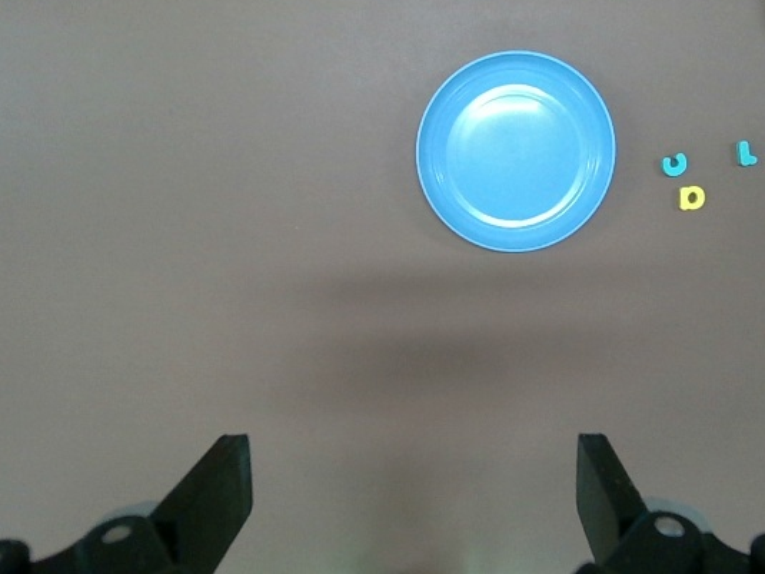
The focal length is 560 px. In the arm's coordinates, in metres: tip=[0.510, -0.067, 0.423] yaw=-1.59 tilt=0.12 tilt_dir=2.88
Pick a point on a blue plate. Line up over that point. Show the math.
Blue plate: pixel (518, 130)
Spot straight below the gripper: (452, 216)
Error right in the image ≈ 0.068 m
Error up in the image ≈ 0.084 m
Image right, in the arm's axes = (cos(yaw), sin(yaw)) = (cos(-1.59), sin(-1.59)) = (-0.019, -1.000)
Image up, in the arm's axes = (-sin(yaw), cos(yaw)) = (1.000, -0.019)
Move = error right · image right + error up · image up = 0.068 · (-0.019, -1.000) + 0.084 · (1.000, -0.019) = (0.083, -0.070) m
New position = tip + move = (0.510, -0.067) + (0.083, -0.070) = (0.593, -0.137) m
Length of the move = √(0.083² + (-0.070)²) = 0.109 m
Lined up to begin with (within 0.02 m)? 0.109 ≥ 0.02, so no
